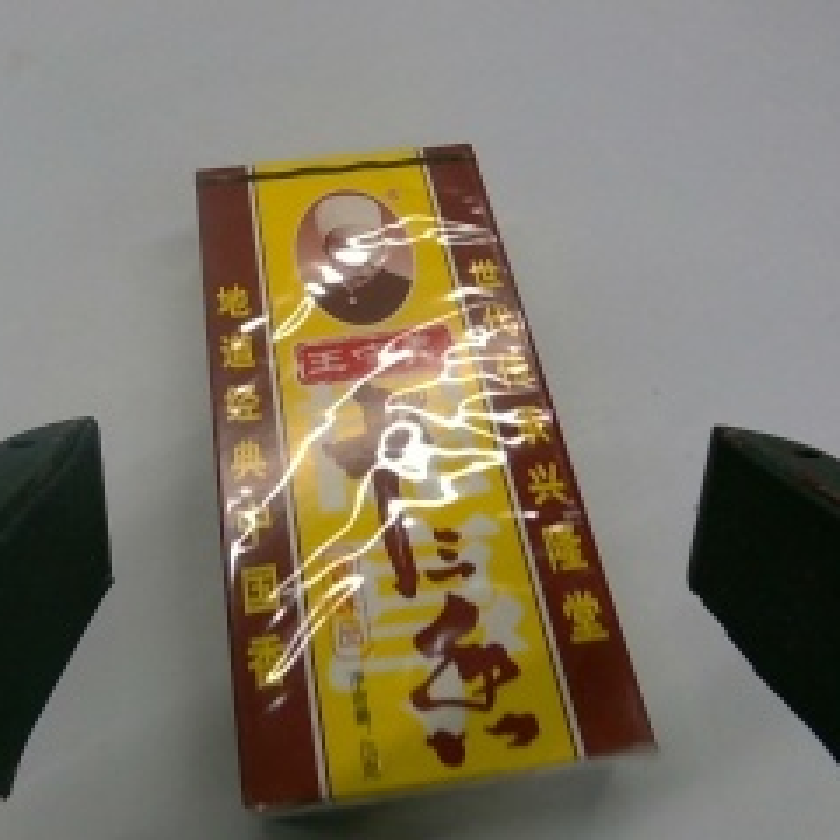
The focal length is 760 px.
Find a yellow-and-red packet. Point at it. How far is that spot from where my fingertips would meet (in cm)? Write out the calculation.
Where the fingertips would meet: pixel (394, 463), depth ≈ 11.2 cm
Yellow-and-red packet: pixel (435, 673), depth ≈ 10.9 cm
Ahead = object depth − fingertip depth = 10.9 − 11.2 = -0.3 cm
Right of the fingertips ≈ 0.6 cm
Down from the fingertips ≈ 3.0 cm
Total distance = √(ahead² + right² + down²) = √((-0.3)² + 0.6² + 3.0²) = 3.1 cm
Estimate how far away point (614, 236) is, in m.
0.178
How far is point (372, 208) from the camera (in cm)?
15.1
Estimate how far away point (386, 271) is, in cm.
14.3
